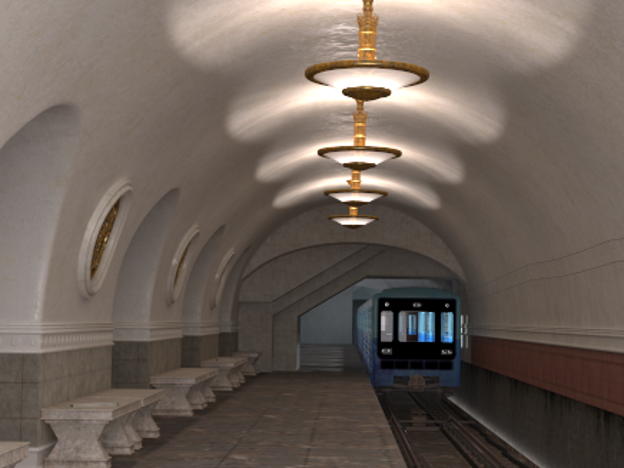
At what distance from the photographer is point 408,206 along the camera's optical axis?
27585 mm

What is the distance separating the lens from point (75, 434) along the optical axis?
1088 cm

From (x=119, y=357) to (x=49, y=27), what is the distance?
936cm

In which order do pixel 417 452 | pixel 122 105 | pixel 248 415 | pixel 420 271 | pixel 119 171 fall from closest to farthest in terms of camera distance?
pixel 122 105 < pixel 119 171 < pixel 248 415 < pixel 417 452 < pixel 420 271

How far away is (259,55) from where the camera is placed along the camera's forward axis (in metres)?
12.1

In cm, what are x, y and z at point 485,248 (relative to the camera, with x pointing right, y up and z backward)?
(323, -27, -2348)

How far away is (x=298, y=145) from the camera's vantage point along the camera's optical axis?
18750 millimetres

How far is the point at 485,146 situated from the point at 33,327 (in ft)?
24.1

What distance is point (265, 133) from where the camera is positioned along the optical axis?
1658 centimetres

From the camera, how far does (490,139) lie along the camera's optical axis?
51.3ft

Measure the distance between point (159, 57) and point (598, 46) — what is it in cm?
351

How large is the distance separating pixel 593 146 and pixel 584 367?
14.8ft

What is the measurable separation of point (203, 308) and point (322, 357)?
21042 millimetres

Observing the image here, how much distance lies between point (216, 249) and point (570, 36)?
13.1 meters

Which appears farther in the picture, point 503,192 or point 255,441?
point 503,192

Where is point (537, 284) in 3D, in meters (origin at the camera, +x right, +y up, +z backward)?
(3.43, -0.76, -19.20)

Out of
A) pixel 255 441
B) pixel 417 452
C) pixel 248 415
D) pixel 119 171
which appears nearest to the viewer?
pixel 119 171

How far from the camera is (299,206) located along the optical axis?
2766cm

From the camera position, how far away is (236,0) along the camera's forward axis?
393 inches

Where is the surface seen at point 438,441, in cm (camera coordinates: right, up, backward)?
(257, -421, -2569)

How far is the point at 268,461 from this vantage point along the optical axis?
11.5 m

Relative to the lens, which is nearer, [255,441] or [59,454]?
[59,454]

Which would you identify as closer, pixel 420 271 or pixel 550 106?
pixel 550 106
